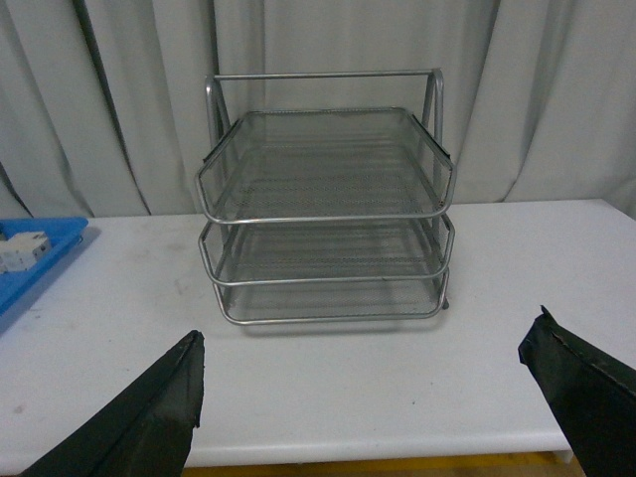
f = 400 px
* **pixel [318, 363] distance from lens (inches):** 17
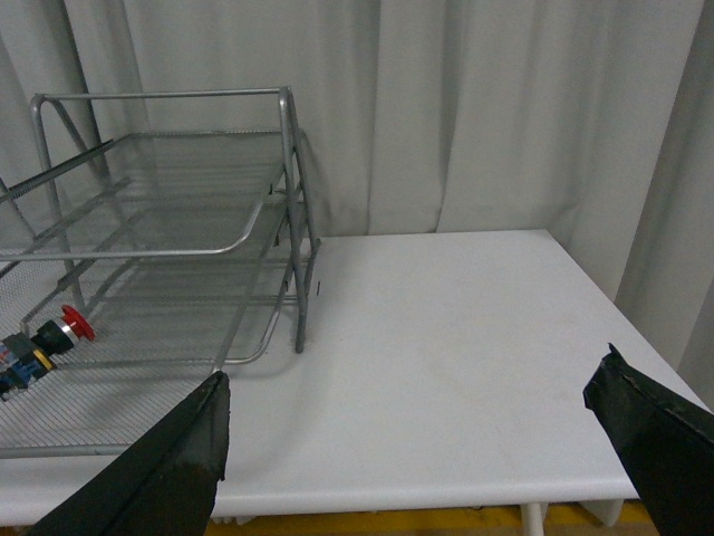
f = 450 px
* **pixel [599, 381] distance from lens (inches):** 4
